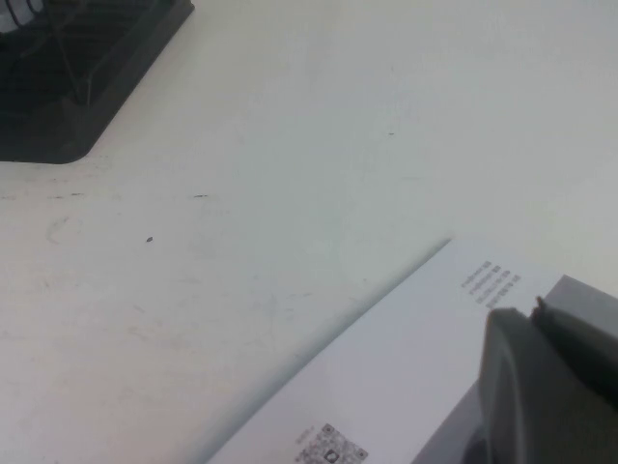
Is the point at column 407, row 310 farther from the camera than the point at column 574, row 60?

no

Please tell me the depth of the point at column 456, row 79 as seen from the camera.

roughly 481 millimetres

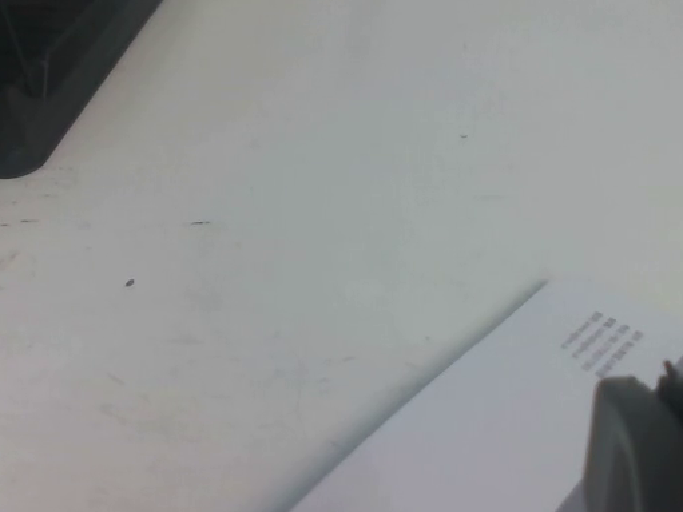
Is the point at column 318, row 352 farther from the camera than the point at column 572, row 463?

yes

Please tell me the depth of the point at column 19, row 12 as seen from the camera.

roughly 482 millimetres

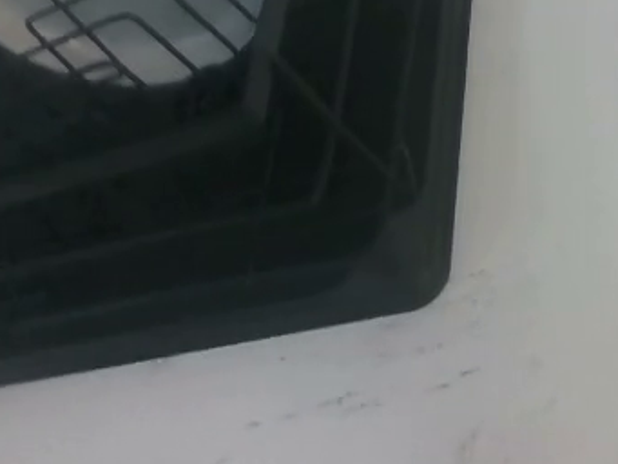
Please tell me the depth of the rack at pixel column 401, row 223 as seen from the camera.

roughly 435 millimetres

